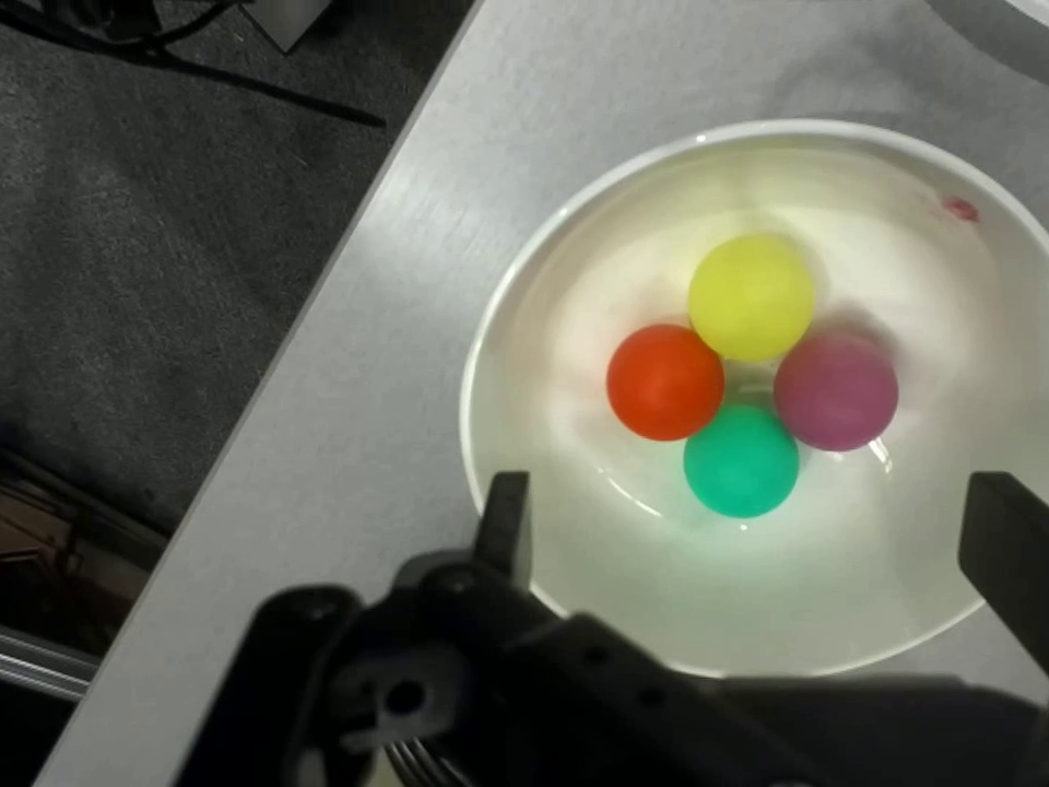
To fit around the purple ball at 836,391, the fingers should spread 3.9 centimetres.
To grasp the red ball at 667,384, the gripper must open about 3.9 centimetres.
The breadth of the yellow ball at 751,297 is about 3.9 centimetres.
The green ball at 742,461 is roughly 3.8 centimetres across.
